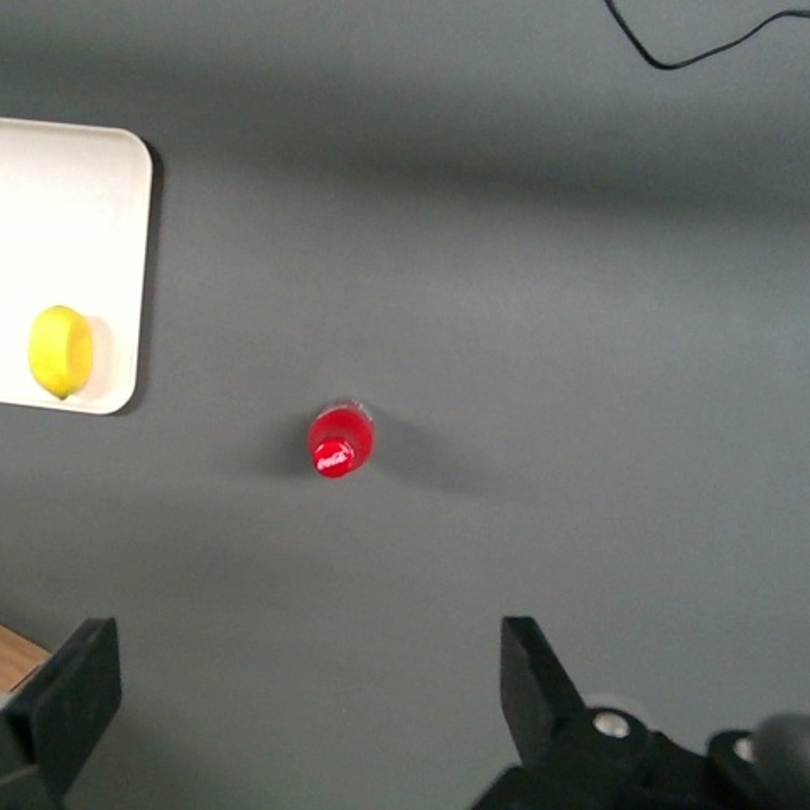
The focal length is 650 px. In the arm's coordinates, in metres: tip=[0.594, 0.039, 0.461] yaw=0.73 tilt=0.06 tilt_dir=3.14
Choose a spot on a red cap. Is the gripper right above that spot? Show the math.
Red cap: at (341, 434)
Going straight down, the gripper lands at: (351, 446)
Offset right in the image ≈ -0.007 m
Offset up in the image ≈ 0.007 m
Image right, in the arm's axes = (cos(yaw), sin(yaw)) = (cos(0.73), sin(0.73)) = (0.745, 0.667)
Image up, in the arm's axes = (-sin(yaw), cos(yaw)) = (-0.667, 0.745)
Move = offset right × image right + offset up × image up = -0.007 × (0.745, 0.667) + 0.007 × (-0.667, 0.745) = (-0.010, 0.001) m
Goal = tip + move = (0.594, 0.039) + (-0.010, 0.001) = (0.584, 0.040) m
Length of the move = √((-0.010)² + 0.001²) = 0.010 m
Lined up (within 0.02 m)? 0.010 < 0.02, so yes
